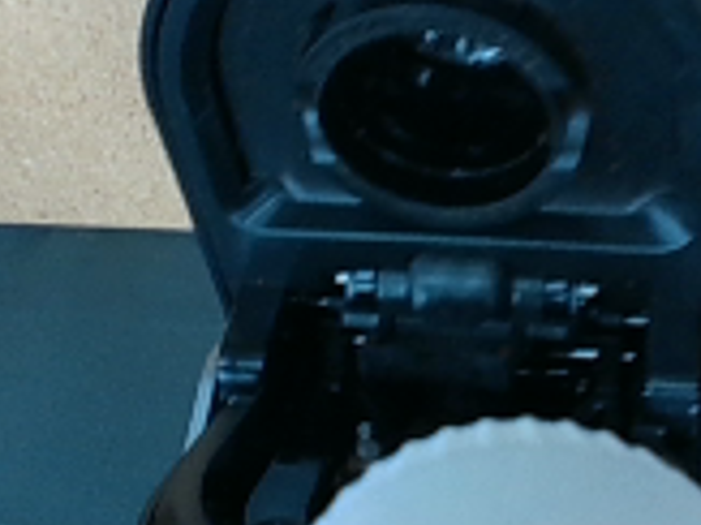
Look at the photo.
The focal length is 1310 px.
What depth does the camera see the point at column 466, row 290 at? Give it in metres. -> About 0.287 m.
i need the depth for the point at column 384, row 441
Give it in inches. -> About 11.3 in.
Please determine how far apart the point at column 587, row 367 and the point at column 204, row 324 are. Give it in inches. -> About 15.9 in.
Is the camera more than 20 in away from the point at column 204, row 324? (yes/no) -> Yes.
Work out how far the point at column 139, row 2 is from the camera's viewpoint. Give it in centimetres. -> About 61.6 cm.
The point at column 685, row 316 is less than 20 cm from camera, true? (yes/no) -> No.
